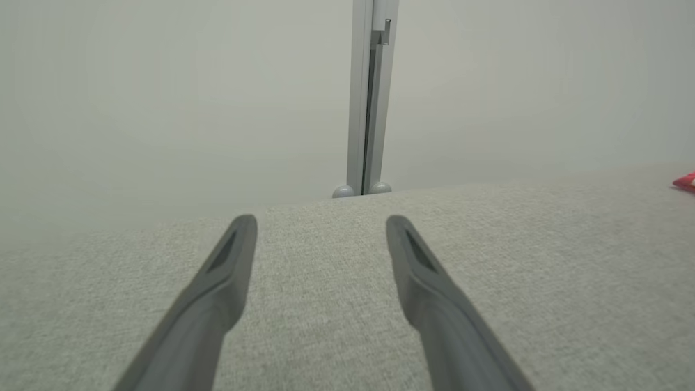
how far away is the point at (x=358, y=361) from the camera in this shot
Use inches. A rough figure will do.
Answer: approximately 5 in
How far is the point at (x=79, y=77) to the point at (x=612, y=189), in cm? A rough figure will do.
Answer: approximately 61 cm
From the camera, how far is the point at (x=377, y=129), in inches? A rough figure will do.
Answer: approximately 23 in
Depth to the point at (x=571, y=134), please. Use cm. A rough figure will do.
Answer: approximately 69 cm
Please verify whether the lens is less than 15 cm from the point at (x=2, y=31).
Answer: nope
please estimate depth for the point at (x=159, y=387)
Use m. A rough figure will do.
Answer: approximately 0.06 m
